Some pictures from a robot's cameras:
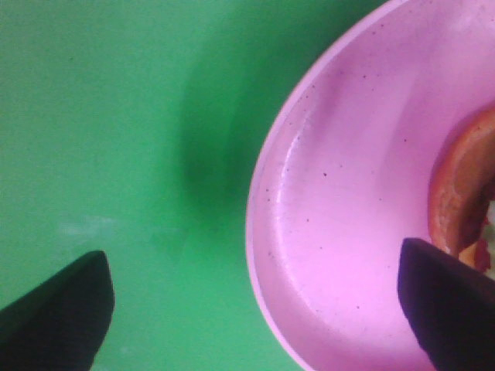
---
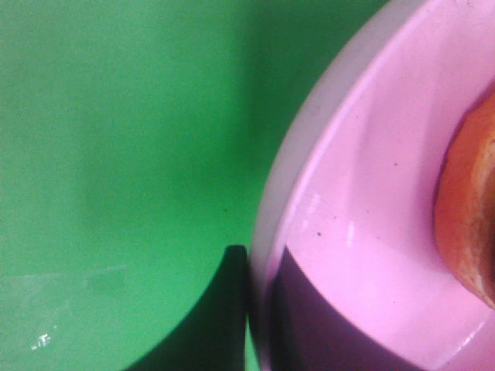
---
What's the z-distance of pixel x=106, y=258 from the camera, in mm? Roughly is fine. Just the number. 165
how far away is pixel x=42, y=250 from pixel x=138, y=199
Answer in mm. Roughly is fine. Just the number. 43
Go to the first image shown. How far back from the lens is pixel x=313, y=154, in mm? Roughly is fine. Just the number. 168
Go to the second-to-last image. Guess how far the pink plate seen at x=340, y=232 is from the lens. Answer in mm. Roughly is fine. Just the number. 182
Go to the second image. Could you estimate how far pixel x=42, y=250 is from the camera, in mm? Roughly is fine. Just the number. 158
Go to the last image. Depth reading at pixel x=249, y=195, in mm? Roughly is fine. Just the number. 174
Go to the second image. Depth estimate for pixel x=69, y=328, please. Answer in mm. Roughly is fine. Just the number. 170
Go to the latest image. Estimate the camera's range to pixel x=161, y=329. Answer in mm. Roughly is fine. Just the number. 182
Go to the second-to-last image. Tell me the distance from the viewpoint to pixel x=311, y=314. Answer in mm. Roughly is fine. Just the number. 188
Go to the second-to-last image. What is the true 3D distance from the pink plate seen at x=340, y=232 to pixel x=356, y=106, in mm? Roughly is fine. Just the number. 59
